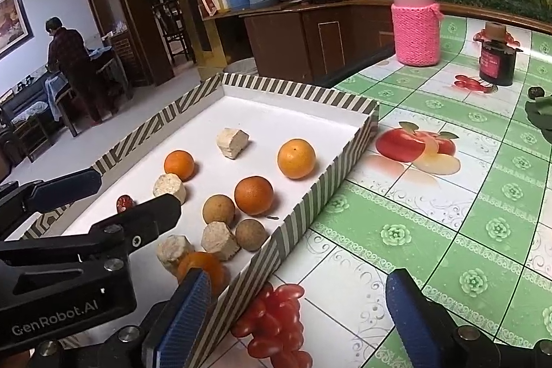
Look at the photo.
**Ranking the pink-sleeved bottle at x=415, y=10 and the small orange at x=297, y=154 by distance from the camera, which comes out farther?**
the pink-sleeved bottle

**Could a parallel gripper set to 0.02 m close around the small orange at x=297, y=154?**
no

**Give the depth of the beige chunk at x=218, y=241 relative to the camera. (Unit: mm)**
206 mm

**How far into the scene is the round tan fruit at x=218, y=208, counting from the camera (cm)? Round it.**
22 cm

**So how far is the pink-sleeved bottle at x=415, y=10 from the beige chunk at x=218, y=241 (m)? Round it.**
0.41 m

